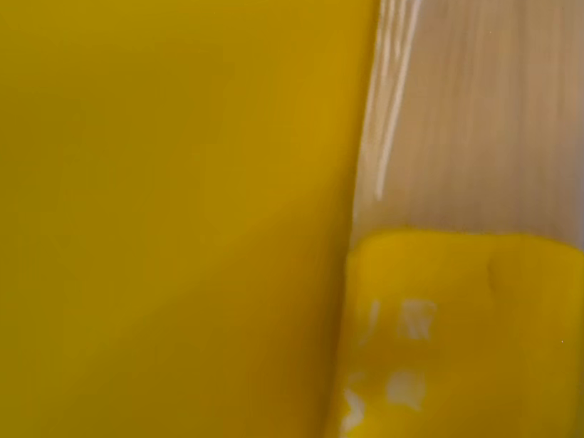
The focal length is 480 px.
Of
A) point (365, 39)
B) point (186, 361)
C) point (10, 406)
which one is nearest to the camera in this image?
point (10, 406)

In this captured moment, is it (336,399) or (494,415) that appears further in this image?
(336,399)

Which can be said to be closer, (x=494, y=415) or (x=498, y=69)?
(x=494, y=415)

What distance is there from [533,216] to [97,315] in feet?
0.304

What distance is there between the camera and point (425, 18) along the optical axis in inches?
5.88

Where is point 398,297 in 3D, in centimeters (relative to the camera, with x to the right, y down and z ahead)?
(2.5, 1.7, 11.0)

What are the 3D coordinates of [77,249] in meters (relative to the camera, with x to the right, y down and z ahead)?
(-0.035, 0.005, 0.092)

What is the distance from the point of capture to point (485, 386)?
0.306ft

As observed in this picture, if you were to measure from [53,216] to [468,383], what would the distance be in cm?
8.1

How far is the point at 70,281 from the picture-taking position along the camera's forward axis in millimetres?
91

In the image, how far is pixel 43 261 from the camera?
0.088 m

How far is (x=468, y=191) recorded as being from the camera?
11.5cm

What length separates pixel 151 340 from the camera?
0.333ft

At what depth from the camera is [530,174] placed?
11.0 centimetres

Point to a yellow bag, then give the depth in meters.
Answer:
(483, 297), 0.100 meters

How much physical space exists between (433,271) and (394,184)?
3.0 cm

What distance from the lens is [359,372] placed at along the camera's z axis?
11.1 centimetres

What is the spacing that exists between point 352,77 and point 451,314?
87 millimetres
